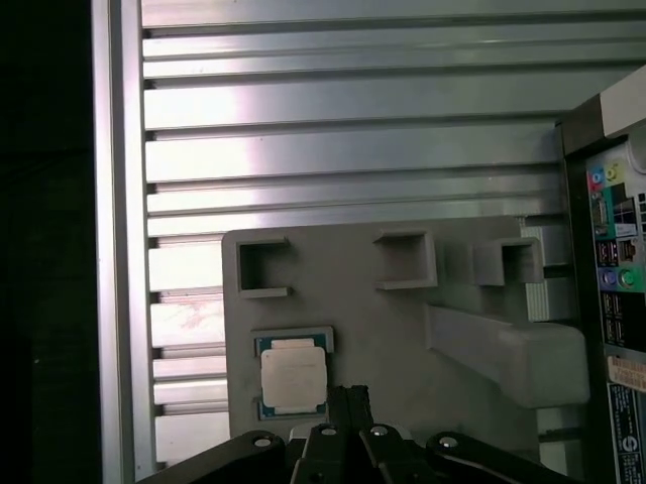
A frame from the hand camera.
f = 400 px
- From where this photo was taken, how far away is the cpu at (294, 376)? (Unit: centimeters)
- 26.5 cm.
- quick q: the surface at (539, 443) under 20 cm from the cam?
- No.
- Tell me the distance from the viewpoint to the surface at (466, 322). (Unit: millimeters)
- 212 mm.
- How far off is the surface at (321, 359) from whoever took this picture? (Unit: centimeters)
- 26.7 cm.
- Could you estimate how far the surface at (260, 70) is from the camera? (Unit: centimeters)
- 30.1 cm.
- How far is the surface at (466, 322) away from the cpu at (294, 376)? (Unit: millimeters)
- 118 mm.
